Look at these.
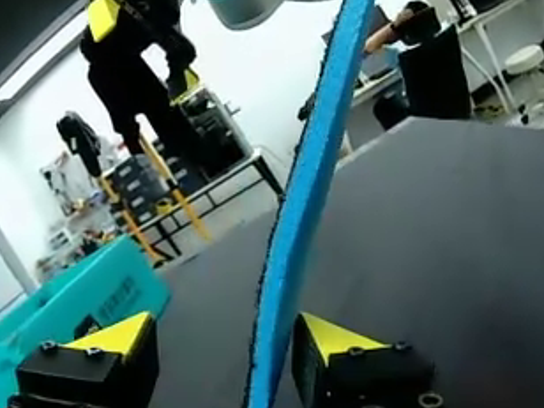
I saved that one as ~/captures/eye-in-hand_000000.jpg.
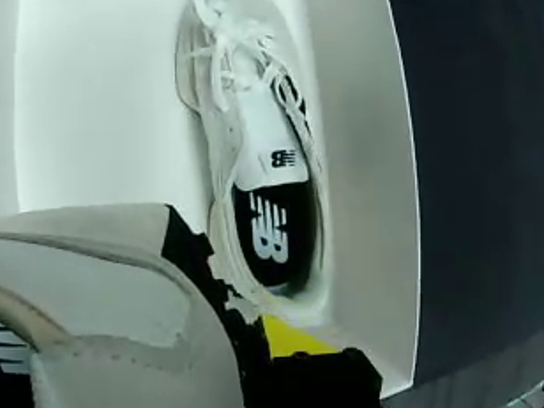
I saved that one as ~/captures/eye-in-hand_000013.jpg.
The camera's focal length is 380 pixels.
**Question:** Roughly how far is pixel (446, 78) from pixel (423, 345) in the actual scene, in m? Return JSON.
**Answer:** {"answer_m": 0.32}

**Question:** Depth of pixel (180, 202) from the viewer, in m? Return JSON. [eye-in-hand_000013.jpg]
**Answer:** {"answer_m": 0.33}

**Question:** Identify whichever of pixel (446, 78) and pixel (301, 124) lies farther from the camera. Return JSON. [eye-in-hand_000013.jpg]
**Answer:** {"answer": "pixel (446, 78)"}

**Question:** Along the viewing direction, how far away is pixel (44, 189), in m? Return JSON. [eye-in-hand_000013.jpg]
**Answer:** {"answer_m": 0.29}

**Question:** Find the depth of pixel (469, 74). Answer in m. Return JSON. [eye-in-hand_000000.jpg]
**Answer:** {"answer_m": 3.03}

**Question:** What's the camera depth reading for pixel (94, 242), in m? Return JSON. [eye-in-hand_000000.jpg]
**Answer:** {"answer_m": 2.92}

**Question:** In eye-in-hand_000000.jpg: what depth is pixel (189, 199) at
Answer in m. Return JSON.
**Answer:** {"answer_m": 2.76}

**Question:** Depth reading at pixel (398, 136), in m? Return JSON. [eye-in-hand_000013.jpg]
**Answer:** {"answer_m": 0.24}

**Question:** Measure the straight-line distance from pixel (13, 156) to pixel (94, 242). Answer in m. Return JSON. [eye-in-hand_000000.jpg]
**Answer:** {"answer_m": 1.51}

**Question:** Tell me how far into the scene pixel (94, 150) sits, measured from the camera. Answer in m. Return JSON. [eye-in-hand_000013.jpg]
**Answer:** {"answer_m": 0.30}

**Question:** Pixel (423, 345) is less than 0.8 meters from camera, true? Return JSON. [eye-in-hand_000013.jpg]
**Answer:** {"answer": true}

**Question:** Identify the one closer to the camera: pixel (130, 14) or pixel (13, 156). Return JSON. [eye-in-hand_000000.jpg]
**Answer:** {"answer": "pixel (130, 14)"}

